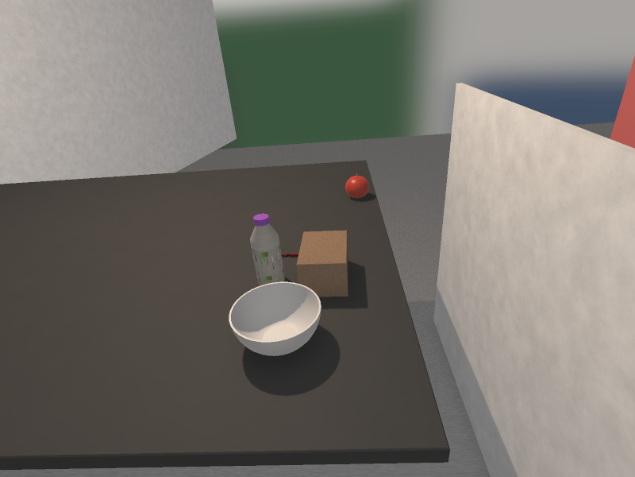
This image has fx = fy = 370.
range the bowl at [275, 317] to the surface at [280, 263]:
5.1 in
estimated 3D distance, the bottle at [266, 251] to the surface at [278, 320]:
5.5 in
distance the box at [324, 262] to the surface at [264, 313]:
5.7 in
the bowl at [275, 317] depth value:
26.8 in
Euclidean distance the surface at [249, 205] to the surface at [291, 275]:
17.1 in
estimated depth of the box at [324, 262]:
27.7 in
